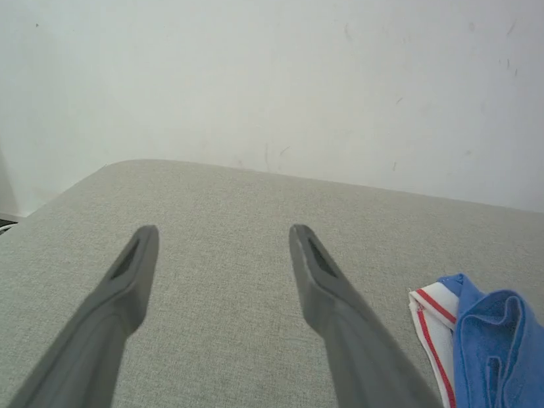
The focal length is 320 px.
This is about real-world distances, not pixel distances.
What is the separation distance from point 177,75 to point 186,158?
0.625 ft

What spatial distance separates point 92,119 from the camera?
729mm

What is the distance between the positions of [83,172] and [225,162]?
0.397 meters

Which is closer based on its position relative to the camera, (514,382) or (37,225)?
(514,382)

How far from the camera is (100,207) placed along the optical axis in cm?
41.3

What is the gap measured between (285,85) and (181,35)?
0.230m

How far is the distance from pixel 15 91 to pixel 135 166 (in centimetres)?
46.7

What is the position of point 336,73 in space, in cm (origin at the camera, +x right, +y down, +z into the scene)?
(12.0, -24.7, 62.1)

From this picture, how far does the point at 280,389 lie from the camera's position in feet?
0.767

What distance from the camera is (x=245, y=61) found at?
626mm

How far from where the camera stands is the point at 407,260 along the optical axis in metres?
0.356

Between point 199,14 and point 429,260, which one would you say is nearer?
point 429,260

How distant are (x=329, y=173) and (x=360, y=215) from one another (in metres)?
0.304

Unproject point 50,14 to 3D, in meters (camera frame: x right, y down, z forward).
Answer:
(-0.465, -0.402, 0.612)

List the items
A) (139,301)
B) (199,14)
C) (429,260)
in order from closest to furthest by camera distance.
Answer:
(139,301) → (429,260) → (199,14)

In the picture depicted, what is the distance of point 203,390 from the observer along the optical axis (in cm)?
22.8

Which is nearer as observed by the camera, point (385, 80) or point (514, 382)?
point (514, 382)

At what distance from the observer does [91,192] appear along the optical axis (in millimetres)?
455

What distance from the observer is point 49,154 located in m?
0.797

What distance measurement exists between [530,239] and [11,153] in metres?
1.115

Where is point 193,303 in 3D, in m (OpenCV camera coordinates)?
(-0.068, 0.086, 0.282)

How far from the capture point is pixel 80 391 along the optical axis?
0.178 feet

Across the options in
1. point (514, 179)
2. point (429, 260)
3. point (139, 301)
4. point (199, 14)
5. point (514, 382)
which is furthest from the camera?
point (514, 179)
